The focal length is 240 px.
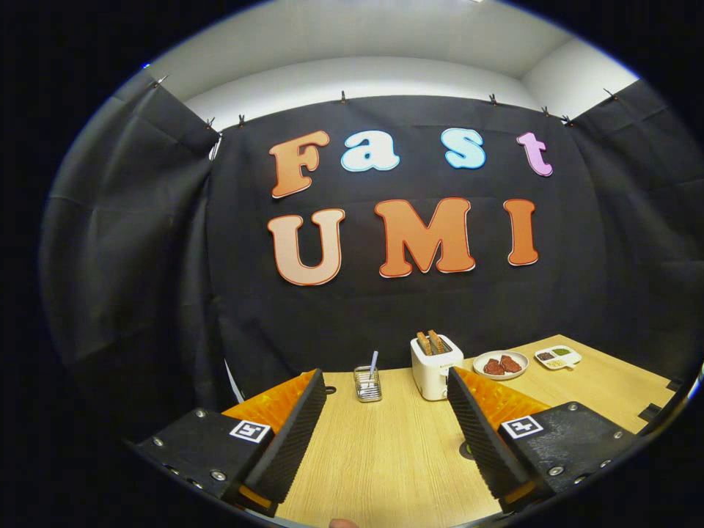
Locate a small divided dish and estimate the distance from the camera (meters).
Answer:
(558, 357), 0.528 meters

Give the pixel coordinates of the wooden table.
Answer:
(386,455)

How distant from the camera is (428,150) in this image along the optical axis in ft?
2.66

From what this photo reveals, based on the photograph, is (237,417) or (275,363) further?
(275,363)

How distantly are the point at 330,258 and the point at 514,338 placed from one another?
2.617 ft

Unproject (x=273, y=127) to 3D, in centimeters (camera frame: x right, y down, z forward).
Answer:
(-38.1, -70.8, 89.1)

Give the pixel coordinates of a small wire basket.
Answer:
(367, 383)

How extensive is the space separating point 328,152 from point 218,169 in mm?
514

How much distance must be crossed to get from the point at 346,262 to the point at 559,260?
2.963 feet

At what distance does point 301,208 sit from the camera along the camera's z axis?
2.778 feet

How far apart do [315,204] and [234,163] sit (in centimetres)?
48.2

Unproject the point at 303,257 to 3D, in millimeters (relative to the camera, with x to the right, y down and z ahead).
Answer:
(-170, -29, 836)

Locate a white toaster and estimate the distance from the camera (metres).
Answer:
(435, 366), 0.506 metres

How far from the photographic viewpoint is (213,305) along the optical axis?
2.713 feet

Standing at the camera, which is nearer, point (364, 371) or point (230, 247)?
point (364, 371)

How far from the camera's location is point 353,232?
0.81 meters

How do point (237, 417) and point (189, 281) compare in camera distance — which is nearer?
point (237, 417)

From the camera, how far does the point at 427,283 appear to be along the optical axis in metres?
0.78

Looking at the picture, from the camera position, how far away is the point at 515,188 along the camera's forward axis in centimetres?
77.1

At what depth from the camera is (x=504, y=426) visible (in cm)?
5.6

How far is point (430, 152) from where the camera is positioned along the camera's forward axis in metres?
0.81
